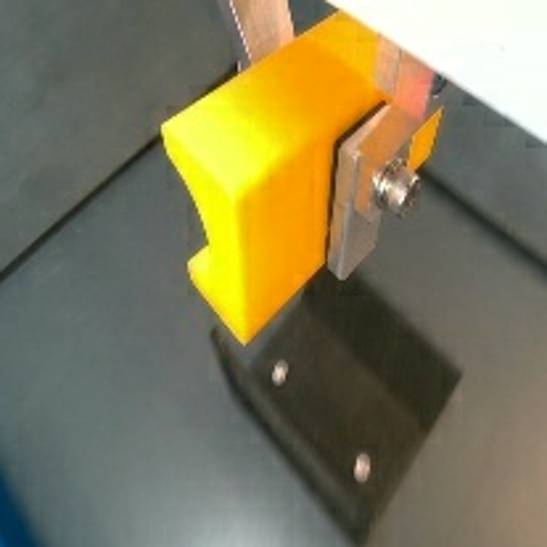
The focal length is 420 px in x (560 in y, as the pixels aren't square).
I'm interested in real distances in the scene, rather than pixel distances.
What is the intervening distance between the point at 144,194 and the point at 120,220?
2.9 cm

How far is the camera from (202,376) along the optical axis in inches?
12.42

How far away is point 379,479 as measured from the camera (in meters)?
0.265

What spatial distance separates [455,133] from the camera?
13.85 inches

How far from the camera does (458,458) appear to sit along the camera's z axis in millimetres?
272

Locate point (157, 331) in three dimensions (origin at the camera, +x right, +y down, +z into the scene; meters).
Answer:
(-0.094, 0.035, 0.335)

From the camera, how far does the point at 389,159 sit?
0.114 meters

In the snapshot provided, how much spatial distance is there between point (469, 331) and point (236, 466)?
0.190 meters

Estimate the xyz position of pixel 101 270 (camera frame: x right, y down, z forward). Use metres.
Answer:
(-0.150, -0.002, 0.365)

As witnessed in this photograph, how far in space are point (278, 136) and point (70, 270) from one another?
0.319 m

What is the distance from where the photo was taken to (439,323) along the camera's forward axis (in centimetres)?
31.5

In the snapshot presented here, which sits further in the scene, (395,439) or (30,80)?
(30,80)

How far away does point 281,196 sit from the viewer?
0.108 meters

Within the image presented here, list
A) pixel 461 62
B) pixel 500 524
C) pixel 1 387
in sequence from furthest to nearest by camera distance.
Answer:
pixel 1 387 > pixel 500 524 > pixel 461 62

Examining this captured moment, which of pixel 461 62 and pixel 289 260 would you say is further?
pixel 289 260

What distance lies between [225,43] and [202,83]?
0.142 ft

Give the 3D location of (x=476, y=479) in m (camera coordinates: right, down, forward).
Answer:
(0.136, 0.103, 0.266)

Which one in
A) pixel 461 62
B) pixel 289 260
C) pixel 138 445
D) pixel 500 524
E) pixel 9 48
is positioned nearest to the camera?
pixel 461 62

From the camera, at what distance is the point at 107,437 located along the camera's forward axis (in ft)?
0.990

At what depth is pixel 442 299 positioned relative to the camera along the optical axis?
32.3 centimetres

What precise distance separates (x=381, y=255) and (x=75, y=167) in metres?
0.282

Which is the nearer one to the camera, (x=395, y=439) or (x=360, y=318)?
(x=395, y=439)

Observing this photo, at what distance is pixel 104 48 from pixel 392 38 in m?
0.381
